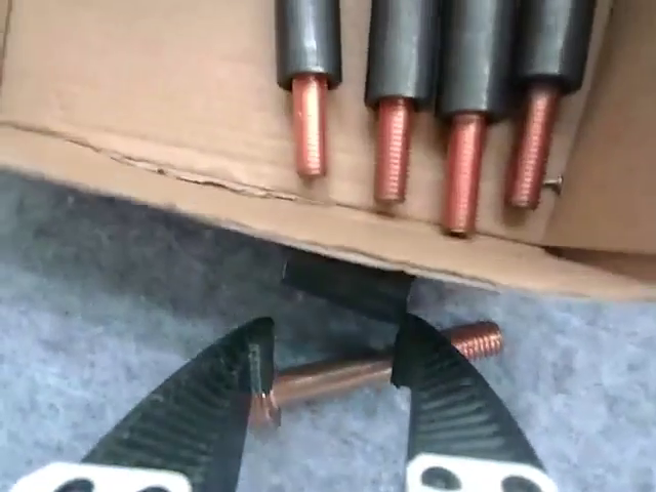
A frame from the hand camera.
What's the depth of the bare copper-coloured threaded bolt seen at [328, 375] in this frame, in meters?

~0.135 m

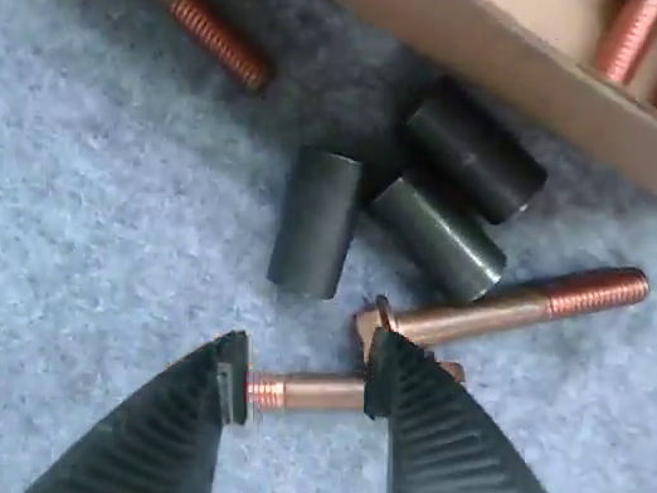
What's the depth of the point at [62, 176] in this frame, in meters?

~0.146 m

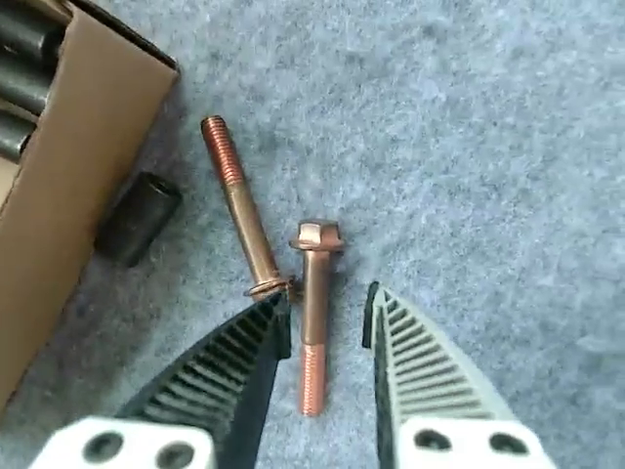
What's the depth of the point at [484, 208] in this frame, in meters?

~0.156 m

